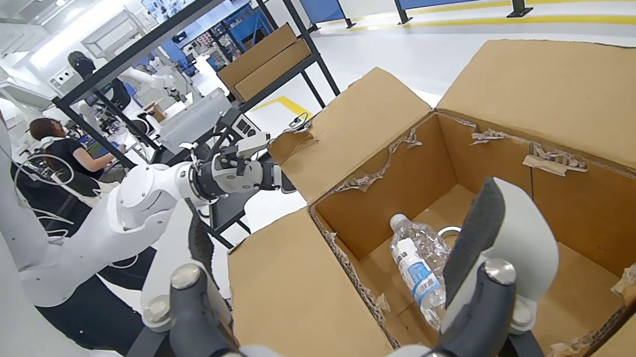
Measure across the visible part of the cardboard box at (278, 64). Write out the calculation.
Actual size ≈ 29.9 cm
Edges: (235, 96), (306, 45)
Size in the image = sqrt((306 - 235)^2 + (96 - 45)^2) = 87 px
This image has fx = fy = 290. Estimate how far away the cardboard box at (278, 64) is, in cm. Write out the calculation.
Depth = focal length * actual size / size in the image = 290 * 29.9 / 87 = 99.7 cm
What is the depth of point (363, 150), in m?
0.404
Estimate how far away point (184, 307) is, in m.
0.072
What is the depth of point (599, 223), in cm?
27.1
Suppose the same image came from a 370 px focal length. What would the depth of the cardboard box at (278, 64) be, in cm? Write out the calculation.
Depth = focal length * actual size / size in the image = 370 * 29.9 / 87 = 127.2 cm
